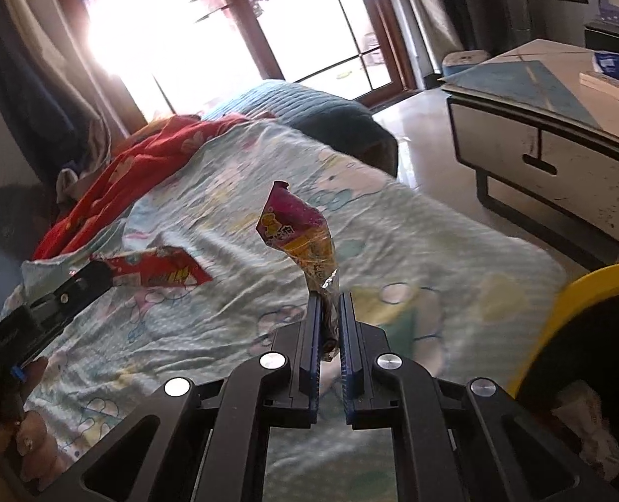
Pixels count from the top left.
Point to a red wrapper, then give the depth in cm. (158, 271), 16.7 centimetres
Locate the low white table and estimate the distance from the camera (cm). (580, 139), 40.3 centimetres
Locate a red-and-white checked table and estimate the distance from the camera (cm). I can't tell, because I don't see any red-and-white checked table.
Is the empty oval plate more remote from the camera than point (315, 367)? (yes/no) I don't see an empty oval plate.
